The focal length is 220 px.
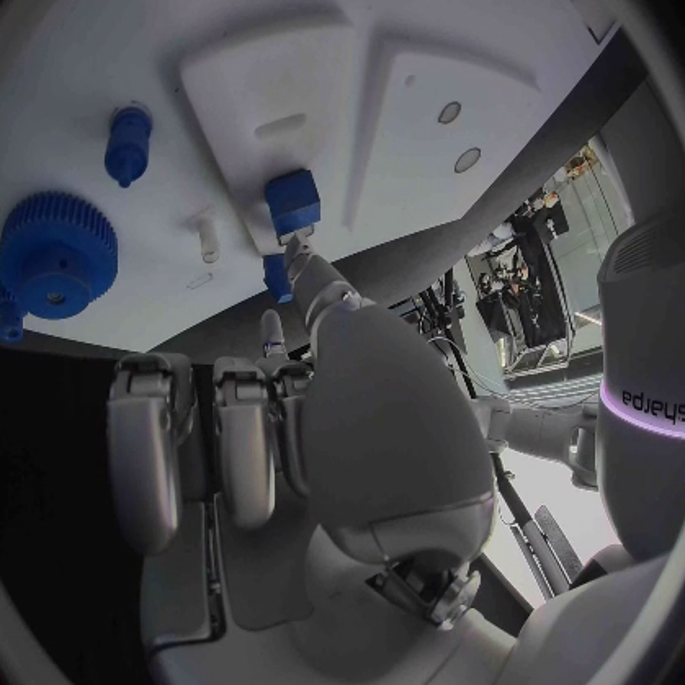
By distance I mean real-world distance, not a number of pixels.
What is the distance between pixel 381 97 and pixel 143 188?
99mm

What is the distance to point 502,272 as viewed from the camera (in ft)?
8.28

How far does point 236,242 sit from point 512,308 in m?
3.37

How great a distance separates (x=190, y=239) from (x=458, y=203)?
226mm

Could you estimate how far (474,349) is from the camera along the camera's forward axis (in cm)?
291.2

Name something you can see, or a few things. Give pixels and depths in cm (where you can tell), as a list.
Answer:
- small blue peg (128, 141)
- blue square block (291, 205): 8.1 cm
- blue gear (58, 254)

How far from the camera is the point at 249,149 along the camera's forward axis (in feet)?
0.21

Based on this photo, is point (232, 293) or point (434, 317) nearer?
point (232, 293)

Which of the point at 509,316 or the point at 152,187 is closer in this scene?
the point at 152,187

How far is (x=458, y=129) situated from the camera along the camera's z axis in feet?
0.29

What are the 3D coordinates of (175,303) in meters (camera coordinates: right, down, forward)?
(-0.127, -0.024, 0.136)

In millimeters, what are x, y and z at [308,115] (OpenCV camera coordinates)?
(-11, -65, 62)

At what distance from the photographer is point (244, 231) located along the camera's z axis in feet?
0.37

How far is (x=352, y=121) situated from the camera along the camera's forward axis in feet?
0.25

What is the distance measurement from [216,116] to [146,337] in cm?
18.5

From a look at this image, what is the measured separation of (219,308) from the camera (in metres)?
0.18

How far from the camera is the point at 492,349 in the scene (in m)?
2.88
